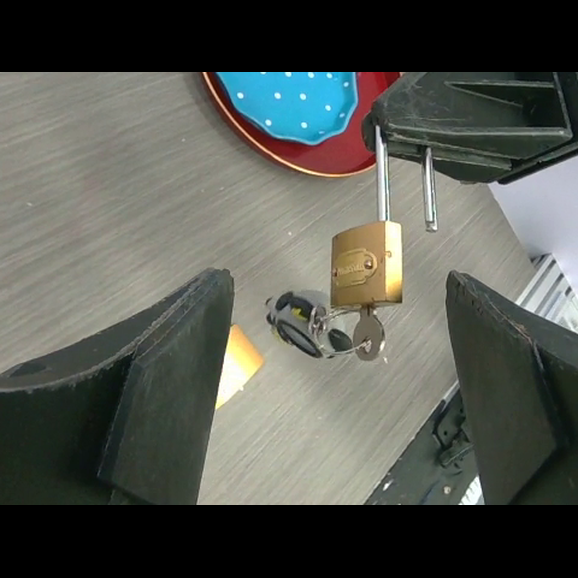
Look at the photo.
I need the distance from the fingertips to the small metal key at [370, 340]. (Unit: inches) My estimate: 1 inch.
